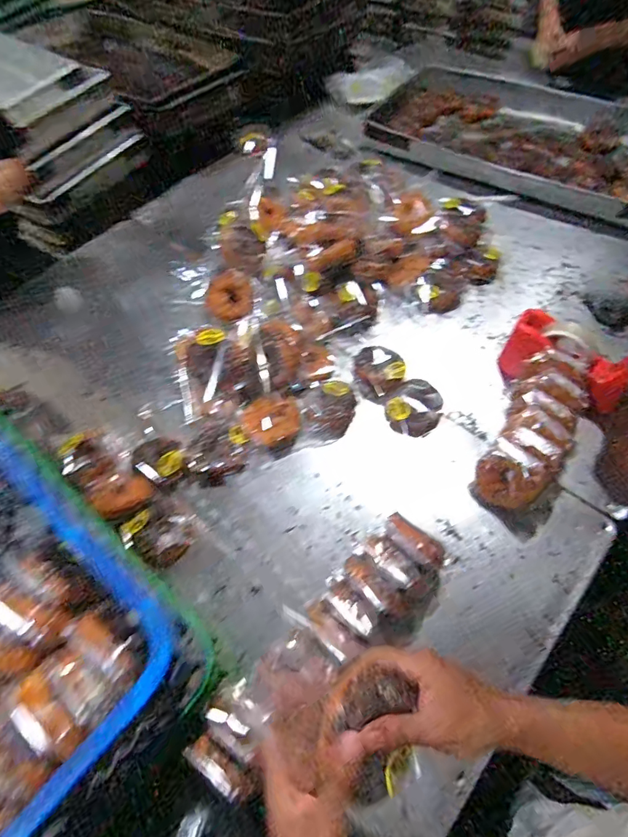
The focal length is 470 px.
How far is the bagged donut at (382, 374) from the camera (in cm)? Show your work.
Endpoints: (379, 346), (379, 402)
True size ≈ 10.3 cm
Apparent size = 402 - 346 = 56 px
Distance from the camera = focal length × true size / apparent size = 470 × 10.3 / 56 = 86.4 cm
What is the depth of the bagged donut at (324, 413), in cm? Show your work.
Endpoints: (329, 379), (329, 441)
True size ≈ 10.8 cm
Apparent size = 441 - 379 = 62 px
Distance from the camera = focal length × true size / apparent size = 470 × 10.8 / 62 = 81.9 cm
